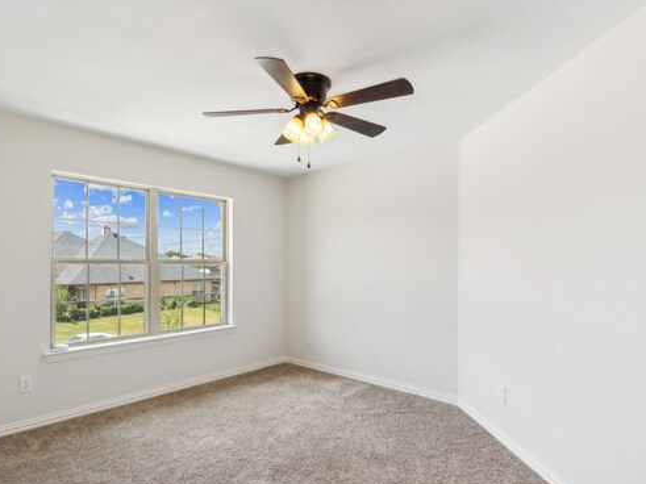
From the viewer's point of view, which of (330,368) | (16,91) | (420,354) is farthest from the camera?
(330,368)

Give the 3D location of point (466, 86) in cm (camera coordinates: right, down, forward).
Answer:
(90, -99, 255)

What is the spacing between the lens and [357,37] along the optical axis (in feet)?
6.51

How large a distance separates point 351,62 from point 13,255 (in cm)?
283

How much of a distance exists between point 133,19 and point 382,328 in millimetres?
3407

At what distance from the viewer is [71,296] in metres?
3.23

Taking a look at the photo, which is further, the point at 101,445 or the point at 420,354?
the point at 420,354

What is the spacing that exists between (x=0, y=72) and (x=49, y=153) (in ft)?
2.92

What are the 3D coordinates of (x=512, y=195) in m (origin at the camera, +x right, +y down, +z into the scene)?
(1.32, -0.32, 2.80)

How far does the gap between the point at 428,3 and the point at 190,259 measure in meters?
3.33

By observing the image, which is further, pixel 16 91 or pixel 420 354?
pixel 420 354

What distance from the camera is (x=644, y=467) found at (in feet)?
5.73

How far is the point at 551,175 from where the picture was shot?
2389 mm

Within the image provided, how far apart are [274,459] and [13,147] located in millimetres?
3003

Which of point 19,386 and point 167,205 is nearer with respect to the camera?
point 19,386

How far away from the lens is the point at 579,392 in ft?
6.97

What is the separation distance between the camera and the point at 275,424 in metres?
3.03

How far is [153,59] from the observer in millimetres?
2134

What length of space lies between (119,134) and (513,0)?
3.08 metres

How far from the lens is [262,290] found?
15.6 feet

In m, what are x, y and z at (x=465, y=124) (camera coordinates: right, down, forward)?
(1.14, -0.95, 3.23)

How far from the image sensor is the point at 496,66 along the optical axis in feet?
7.57

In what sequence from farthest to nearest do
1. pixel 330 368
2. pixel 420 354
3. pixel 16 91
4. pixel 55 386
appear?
1. pixel 330 368
2. pixel 420 354
3. pixel 55 386
4. pixel 16 91
